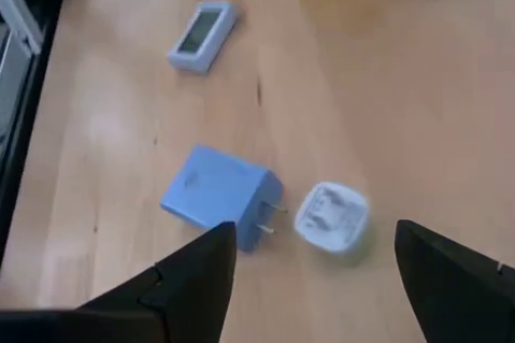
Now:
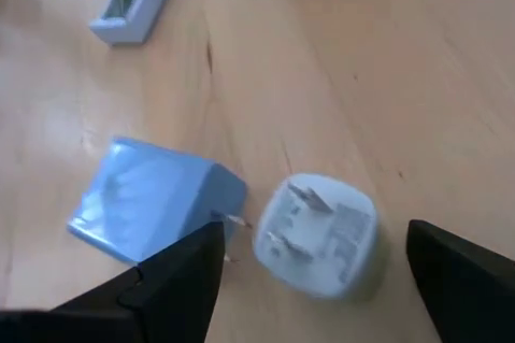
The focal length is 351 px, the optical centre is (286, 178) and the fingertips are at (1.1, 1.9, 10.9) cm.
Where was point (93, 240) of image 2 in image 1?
[178, 212]
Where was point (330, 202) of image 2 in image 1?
[345, 201]
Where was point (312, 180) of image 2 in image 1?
[334, 187]
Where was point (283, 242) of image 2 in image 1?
[313, 220]
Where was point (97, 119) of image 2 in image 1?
[169, 126]
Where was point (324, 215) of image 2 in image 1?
[339, 207]
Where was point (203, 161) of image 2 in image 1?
[260, 168]
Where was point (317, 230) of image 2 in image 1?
[334, 215]
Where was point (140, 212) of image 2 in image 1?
[213, 196]
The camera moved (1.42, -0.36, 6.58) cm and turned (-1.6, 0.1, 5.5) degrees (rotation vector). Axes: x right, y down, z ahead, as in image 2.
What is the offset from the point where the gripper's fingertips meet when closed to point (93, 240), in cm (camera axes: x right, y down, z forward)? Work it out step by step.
In image 1: (178, 212)
Lens distortion: small
With the camera's turn undone = (178, 212) rotated by (1.6, -0.1, -5.5) degrees = (181, 212)
Parallax in x = 181 - 93 = 88 px
Pixels from centre = 181 - 286 = -105 px
Depth = (focal length * move right - pixels from centre * move ahead) / parallax = (351 * 1.42 - (-105) * 6.58) / 88 = (498.42 - (-690.9)) / 88 = 1189.32 / 88 = 13.5 cm
Right of the camera = (x - centre x) * depth / focal length = (93 - 286) * 13.5 / 351 = -7.4 cm
Down from the camera = (y - centre y) * depth / focal length = (240 - 178) * 13.5 / 351 = 2.4 cm
From the fingertips = (right, down, depth) - fingertips = (-7.4, 2.4, 13.5) - (1.1, 1.9, 10.9) = (-8.5, 0.5, 2.6) cm
If I closed now, would that point be between the fingertips? no
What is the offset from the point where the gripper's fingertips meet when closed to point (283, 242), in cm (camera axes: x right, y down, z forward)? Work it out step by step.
In image 1: (313, 220)
Lens distortion: small
With the camera's turn undone = (313, 220) rotated by (1.6, -0.1, -5.5) degrees = (316, 207)
Parallax in y = 207 - 242 = -35 px
Pixels from centre = 207 - 178 = 29 px
Depth = (focal length * move down - pixels from centre * move ahead) / parallax = (351 * (-0.36) - 29 * 6.58) / (-35) = (-126.36 - 190.82) / (-35) = -317.18 / (-35) = 9.1 cm
Right of the camera = (x - centre x) * depth / focal length = (283 - 286) * 9.1 / 351 = -0.1 cm
Down from the camera = (y - centre y) * depth / focal length = (242 - 178) * 9.1 / 351 = 1.7 cm
From the fingertips = (right, down, depth) - fingertips = (-0.1, 1.7, 9.1) - (1.1, 1.9, 10.9) = (-1.2, -0.2, -1.8) cm
If I closed now, would that point be between the fingertips? yes
